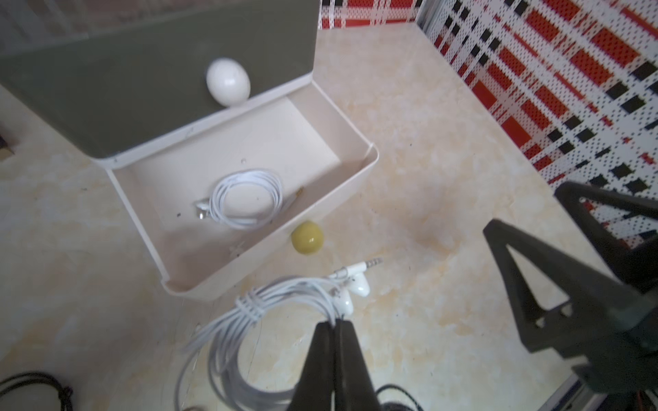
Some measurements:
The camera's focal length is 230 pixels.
Prompt: Set the gripper width for the white knob @ (227, 77): how wide is it in millimetres?
Response: 28 millimetres

Prompt: Estimate the distance from the camera to the yellow knob @ (307, 237). I need it in millimetres.
Response: 197 millimetres

Prompt: Distance between the drawer @ (295, 137) and the yellow knob @ (307, 237) please
I need it in millimetres.
Response: 132 millimetres

